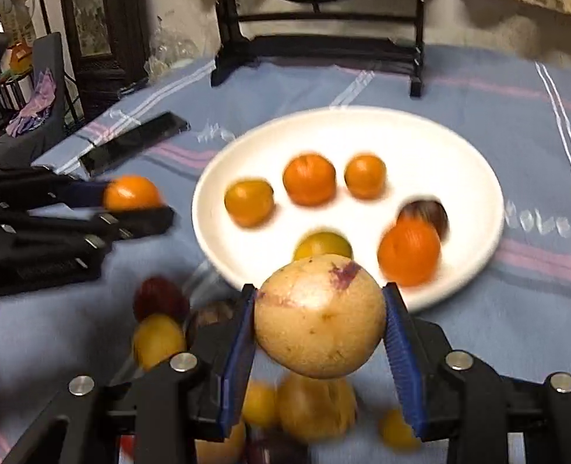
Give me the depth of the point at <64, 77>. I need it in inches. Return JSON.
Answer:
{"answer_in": 64.0}
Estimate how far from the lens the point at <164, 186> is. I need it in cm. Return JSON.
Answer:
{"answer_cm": 37.0}
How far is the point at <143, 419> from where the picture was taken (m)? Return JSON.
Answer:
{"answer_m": 0.060}
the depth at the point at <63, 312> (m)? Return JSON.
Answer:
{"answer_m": 0.259}
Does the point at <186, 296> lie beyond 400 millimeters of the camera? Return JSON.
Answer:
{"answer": false}
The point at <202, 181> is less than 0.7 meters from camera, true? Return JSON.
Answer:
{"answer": true}
